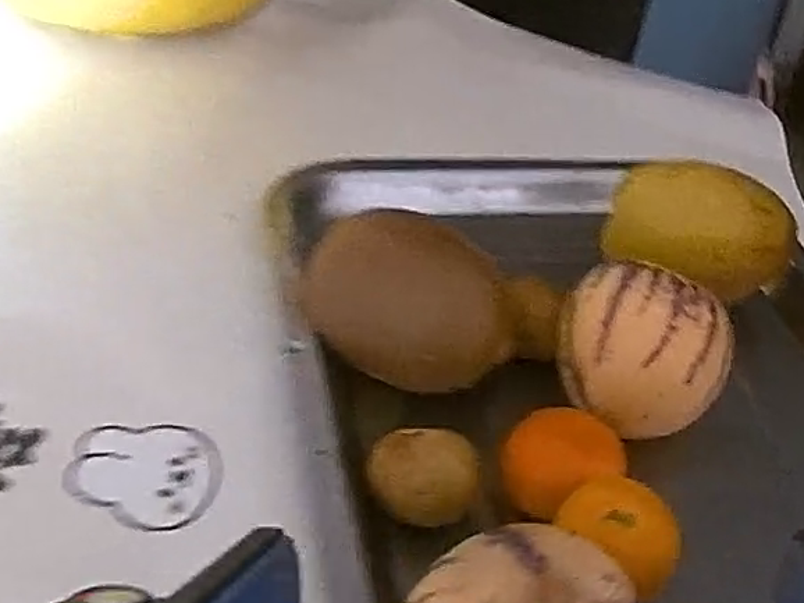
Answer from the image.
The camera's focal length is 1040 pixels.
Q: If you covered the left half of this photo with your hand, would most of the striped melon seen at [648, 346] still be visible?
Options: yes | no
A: yes
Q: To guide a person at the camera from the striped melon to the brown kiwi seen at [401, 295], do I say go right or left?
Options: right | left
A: left
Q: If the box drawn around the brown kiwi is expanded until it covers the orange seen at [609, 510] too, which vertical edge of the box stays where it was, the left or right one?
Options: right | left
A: left
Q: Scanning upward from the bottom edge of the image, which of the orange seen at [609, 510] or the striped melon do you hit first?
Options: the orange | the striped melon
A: the orange
